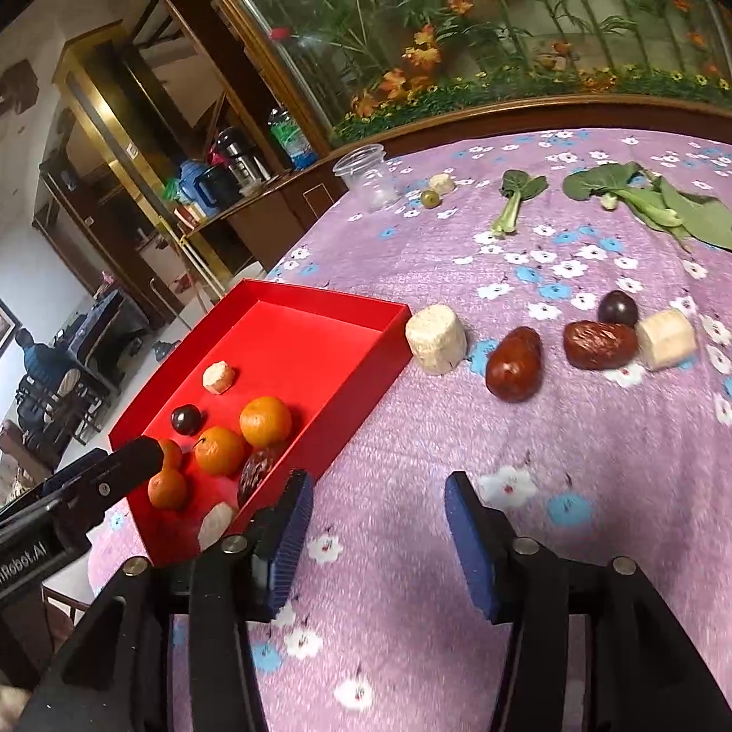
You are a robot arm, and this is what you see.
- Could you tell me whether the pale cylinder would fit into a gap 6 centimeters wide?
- yep
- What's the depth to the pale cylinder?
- about 19.5 centimeters
